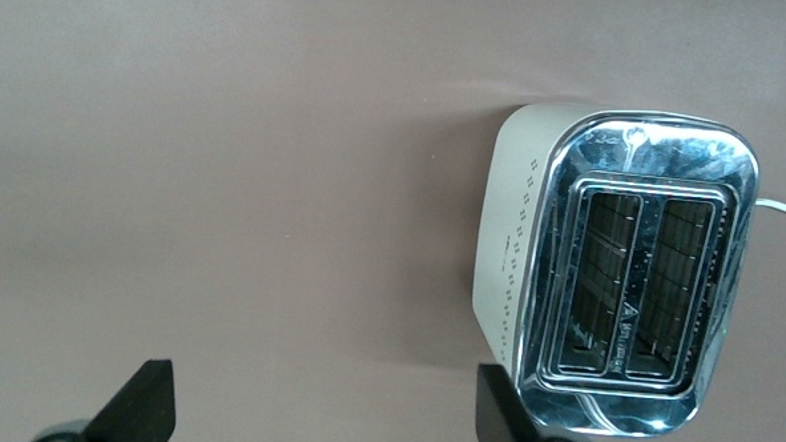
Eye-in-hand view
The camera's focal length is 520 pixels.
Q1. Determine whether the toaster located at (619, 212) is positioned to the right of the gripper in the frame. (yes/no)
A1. yes

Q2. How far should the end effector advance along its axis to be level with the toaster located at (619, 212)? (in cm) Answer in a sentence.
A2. The approach depth from the fingertips to the toaster located at (619, 212) is about 20.6 cm.

